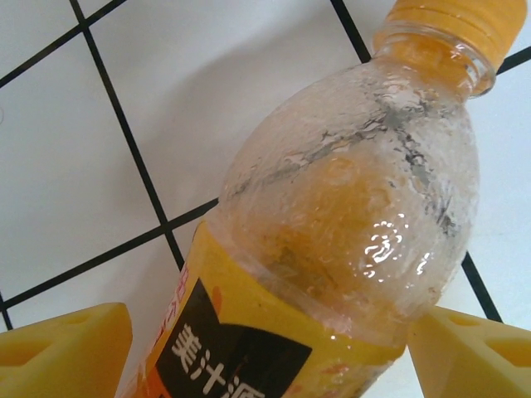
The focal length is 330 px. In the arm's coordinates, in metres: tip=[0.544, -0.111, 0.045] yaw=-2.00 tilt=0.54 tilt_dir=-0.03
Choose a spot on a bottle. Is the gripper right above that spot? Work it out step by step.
Bottle: at (323, 323)
Where the gripper would land: (268, 320)
Error right in the picture ≈ 0.016 m
Error up in the picture ≈ 0.010 m
Picture right, in the arm's axes = (cos(yaw), sin(yaw)) = (cos(-2.00), sin(-2.00)) = (-0.416, -0.909)
Picture up, in the arm's axes = (-sin(yaw), cos(yaw)) = (0.909, -0.416)
Move = error right * picture right + error up * picture up = 0.016 * (-0.416, -0.909) + 0.010 * (0.909, -0.416) = (0.002, -0.019) m
New position = tip + move = (0.544, -0.111) + (0.002, -0.019) = (0.546, -0.130) m
Distance to move = sqrt(0.002^2 + (-0.019)^2) = 0.019 m
Lined up (within 0.02 m)? 0.019 < 0.02, so yes
